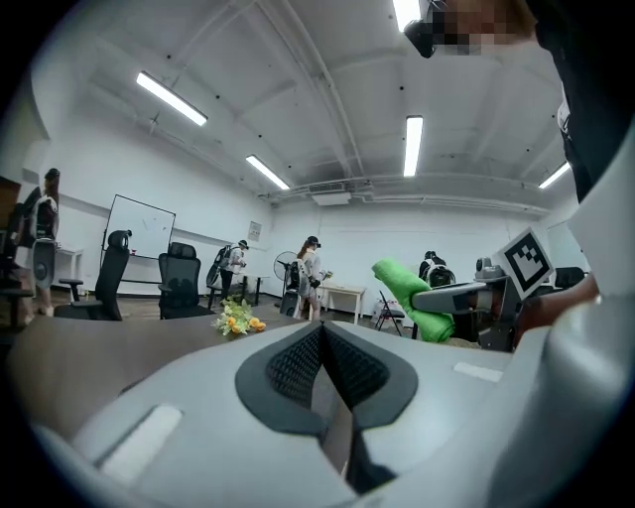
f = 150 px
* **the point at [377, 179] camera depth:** 3.21 m
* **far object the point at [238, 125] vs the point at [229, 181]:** The point at [229, 181]
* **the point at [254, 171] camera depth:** 3.36 m
